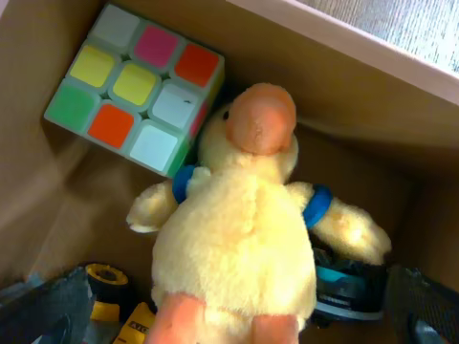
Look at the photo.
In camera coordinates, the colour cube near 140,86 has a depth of 12.8 centimeters.
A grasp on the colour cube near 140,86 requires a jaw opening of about 5.9 centimeters.
